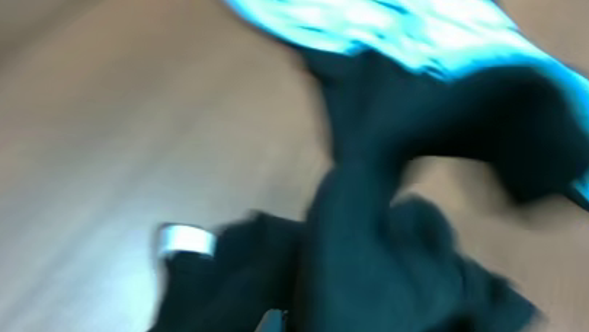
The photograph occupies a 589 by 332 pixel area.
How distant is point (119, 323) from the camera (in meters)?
0.363

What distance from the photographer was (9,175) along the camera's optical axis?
0.388 metres

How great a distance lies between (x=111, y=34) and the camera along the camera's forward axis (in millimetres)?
470

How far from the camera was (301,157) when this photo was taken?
46.8 centimetres

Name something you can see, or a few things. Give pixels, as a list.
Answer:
- black cloth (413, 270)

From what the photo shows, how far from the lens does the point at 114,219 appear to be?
0.396 metres

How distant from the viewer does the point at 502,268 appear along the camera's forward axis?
47.7cm

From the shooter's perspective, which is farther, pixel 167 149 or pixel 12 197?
pixel 167 149

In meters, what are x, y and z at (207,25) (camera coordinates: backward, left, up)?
(-0.506, 0.093, 0.150)

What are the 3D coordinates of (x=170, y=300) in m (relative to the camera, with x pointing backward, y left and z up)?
(-0.374, 0.098, -0.106)

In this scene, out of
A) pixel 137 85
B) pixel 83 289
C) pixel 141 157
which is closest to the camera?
pixel 83 289

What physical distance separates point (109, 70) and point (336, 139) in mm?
231

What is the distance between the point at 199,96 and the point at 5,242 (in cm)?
20.9

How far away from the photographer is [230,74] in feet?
1.599

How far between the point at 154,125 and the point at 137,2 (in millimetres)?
148

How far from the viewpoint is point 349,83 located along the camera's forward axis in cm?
51.5

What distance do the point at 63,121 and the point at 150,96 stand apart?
0.262ft

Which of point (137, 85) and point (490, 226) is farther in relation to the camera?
point (490, 226)
